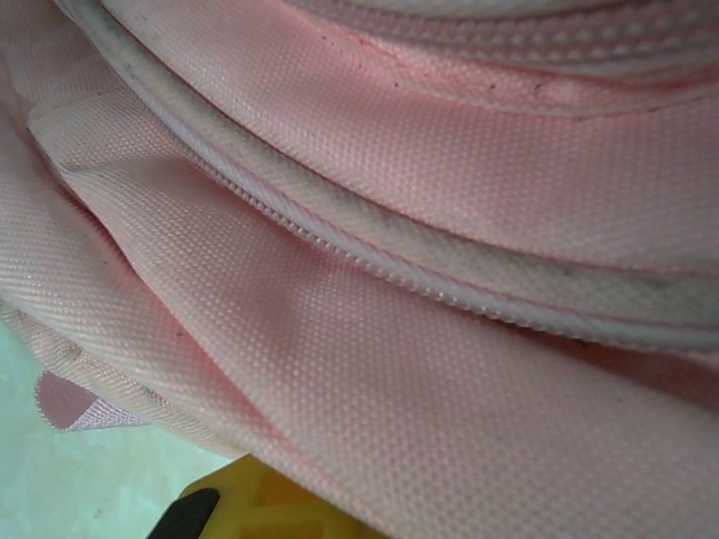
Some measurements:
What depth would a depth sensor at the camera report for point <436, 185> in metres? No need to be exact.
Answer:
Approximately 0.08 m.
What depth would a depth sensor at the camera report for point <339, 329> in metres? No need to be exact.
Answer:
Approximately 0.08 m.
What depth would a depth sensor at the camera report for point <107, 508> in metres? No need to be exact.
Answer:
Approximately 0.15 m.
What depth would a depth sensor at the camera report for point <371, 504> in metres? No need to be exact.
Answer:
Approximately 0.06 m.
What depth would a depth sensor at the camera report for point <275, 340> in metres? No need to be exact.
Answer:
Approximately 0.08 m.
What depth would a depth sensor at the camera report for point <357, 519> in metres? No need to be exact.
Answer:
Approximately 0.06 m.
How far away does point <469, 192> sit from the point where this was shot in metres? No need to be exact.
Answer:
Approximately 0.08 m.
